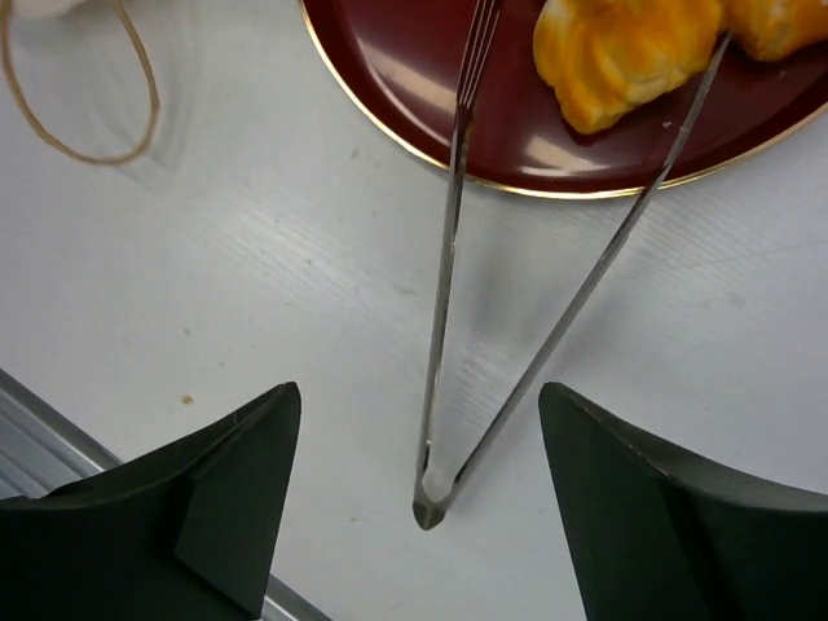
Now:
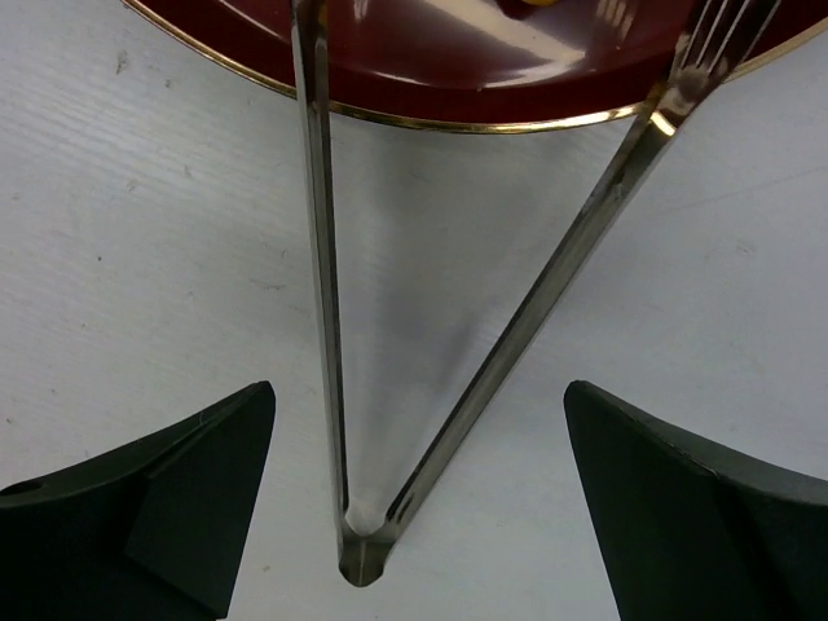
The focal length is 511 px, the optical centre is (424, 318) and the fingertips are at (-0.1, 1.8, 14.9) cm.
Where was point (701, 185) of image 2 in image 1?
[703, 251]
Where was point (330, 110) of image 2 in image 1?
[464, 178]
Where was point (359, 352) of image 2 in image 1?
[459, 342]
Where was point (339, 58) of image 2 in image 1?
[475, 159]
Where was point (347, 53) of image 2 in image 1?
[479, 157]
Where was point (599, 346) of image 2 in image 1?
[626, 363]
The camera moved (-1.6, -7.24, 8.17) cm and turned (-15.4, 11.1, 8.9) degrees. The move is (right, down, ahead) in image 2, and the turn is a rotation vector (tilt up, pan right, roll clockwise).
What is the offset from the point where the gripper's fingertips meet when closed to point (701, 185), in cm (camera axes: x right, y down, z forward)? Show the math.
Same point in image 1: (703, 251)
Lens distortion: small
With the camera's turn undone = (703, 251) rotated by (15.4, -11.1, -8.9) degrees = (578, 78)
Parallax in x = 578 - 701 = -123 px
Pixels from centre = 578 - 424 = 154 px
Depth = (focal length * move right - pixels from centre * move ahead) / parallax = (511 * (-1.6) - 154 * 8.17) / (-123) = (-817.6 - 1258.18) / (-123) = -2075.78 / (-123) = 16.9 cm
Right of the camera ~ 9.3 cm
Down from the camera ~ -4.5 cm
From the fingertips = (right, down, depth) - fingertips = (9.3, -4.5, 16.9) - (-0.1, 1.8, 14.9) = (9.4, -6.3, 2.0) cm
Between the fingers? no
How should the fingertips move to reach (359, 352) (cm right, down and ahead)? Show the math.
Same point in image 1: (459, 342)
Lens distortion: small
With the camera's turn undone = (459, 342) rotated by (15.4, -11.1, -8.9) degrees = (351, 205)
Parallax in y = 205 - 352 = -147 px
Pixels from centre = 205 - 318 = -113 px
Depth = (focal length * move down - pixels from centre * move ahead) / parallax = (511 * (-7.24) - (-113) * 8.17) / (-147) = (-3699.64 - (-923.21)) / (-147) = -2776.43 / (-147) = 18.9 cm
Right of the camera = (x - centre x) * depth / focal length = (359 - 424) * 18.9 / 511 = -2.4 cm
Down from the camera = (y - centre y) * depth / focal length = (352 - 318) * 18.9 / 511 = 1.3 cm
From the fingertips = (right, down, depth) - fingertips = (-2.4, 1.3, 18.9) - (-0.1, 1.8, 14.9) = (-2.3, -0.5, 4.0) cm
Between the fingers? no
